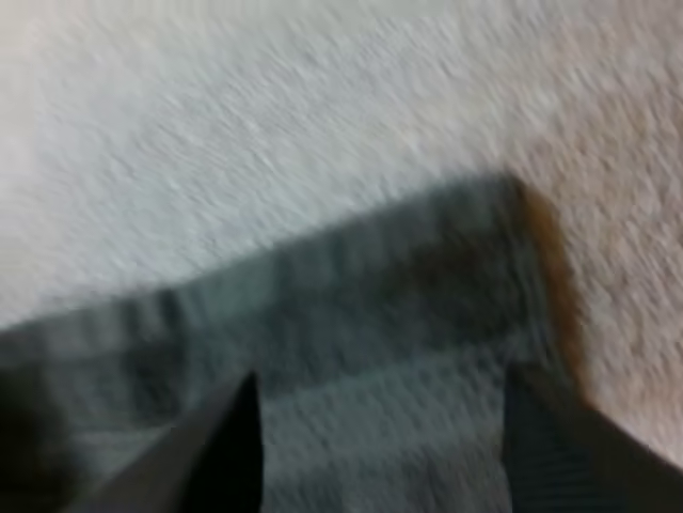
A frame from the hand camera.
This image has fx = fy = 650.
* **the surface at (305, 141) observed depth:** 205 mm
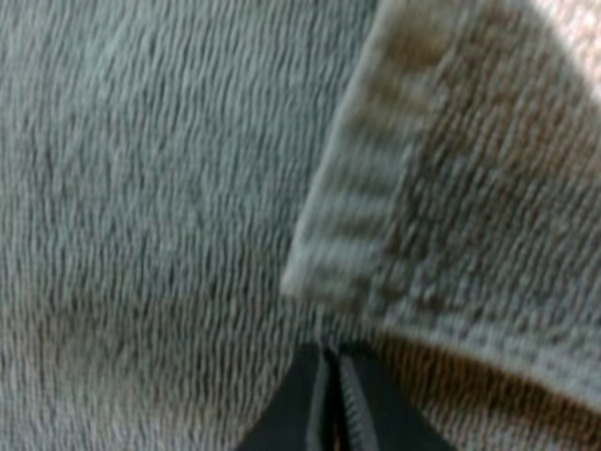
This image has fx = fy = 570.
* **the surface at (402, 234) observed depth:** 115 mm
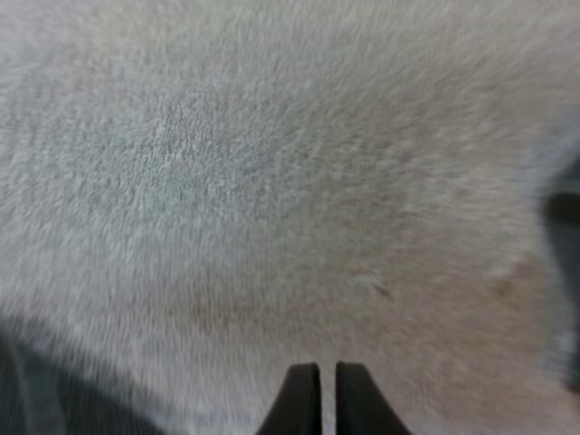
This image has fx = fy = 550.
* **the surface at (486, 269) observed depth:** 246 mm
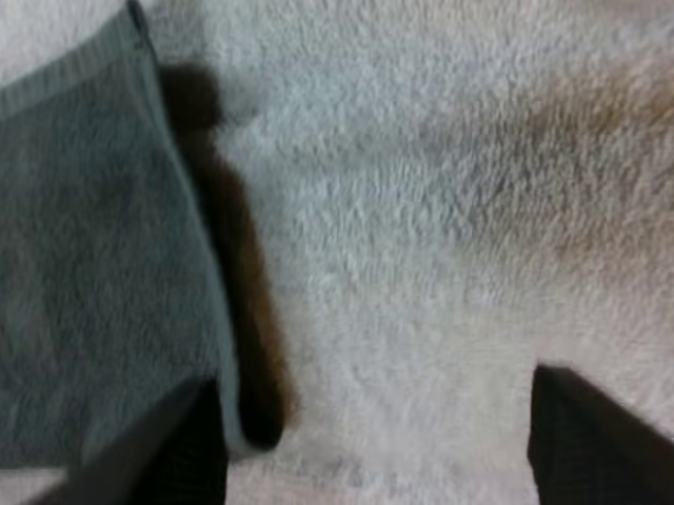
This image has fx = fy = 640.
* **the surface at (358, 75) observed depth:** 218 mm
